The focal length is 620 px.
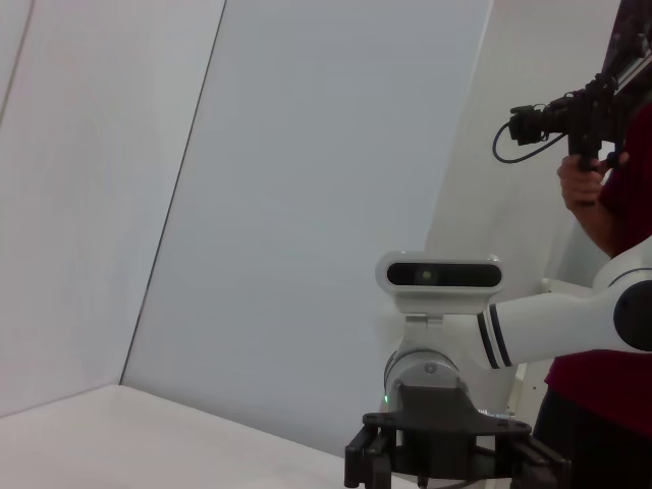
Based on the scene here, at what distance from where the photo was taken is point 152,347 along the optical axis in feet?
3.132

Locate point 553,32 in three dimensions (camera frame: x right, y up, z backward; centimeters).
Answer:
(73.0, 67.3, -195.4)

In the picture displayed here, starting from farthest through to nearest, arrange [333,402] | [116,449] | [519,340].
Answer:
[333,402]
[116,449]
[519,340]

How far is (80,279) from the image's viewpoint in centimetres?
77.4

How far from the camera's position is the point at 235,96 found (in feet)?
3.167

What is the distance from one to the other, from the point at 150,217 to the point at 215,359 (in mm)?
234

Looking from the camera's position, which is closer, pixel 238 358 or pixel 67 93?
pixel 67 93

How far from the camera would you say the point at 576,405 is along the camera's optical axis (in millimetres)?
1015

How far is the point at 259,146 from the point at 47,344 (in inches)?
16.42

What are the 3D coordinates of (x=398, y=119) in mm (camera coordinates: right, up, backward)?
(120, 194, -942)

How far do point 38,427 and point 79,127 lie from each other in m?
0.342

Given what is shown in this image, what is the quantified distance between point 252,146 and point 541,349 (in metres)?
0.549

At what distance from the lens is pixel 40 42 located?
606 millimetres

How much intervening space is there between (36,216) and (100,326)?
23.2cm

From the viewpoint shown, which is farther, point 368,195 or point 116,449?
point 368,195

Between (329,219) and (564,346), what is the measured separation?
44.0 centimetres

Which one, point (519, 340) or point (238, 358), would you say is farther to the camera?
point (238, 358)

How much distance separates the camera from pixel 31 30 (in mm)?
590

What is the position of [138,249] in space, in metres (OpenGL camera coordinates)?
(-0.262, -0.002, -0.899)

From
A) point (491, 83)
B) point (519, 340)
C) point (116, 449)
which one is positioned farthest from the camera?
point (491, 83)

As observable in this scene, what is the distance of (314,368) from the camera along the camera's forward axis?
92.8 centimetres

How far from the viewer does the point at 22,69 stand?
1.947 feet

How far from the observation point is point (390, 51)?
0.948 meters
